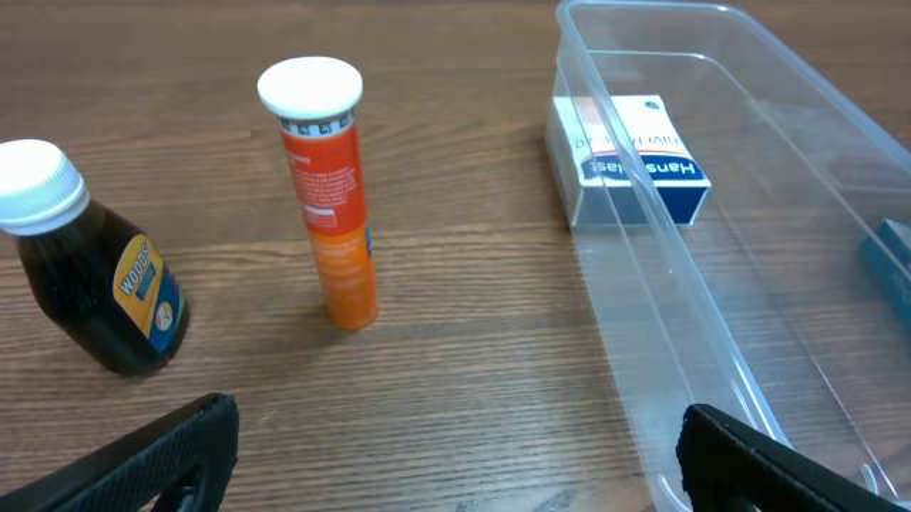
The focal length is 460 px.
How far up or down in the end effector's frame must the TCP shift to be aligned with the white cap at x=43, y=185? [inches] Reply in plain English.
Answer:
The gripper's vertical error to the white cap at x=43, y=185, expressed in its own frame, is 1.0 in up.
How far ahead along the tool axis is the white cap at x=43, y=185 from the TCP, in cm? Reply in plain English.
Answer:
Depth-wise, along the approach, the white cap at x=43, y=185 lies in front of the fingers by 7.9 cm.
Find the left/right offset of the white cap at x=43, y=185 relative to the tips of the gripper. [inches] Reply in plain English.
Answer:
The sideways correction needed to align the end effector with the white cap at x=43, y=185 is 5.5 in to the left.
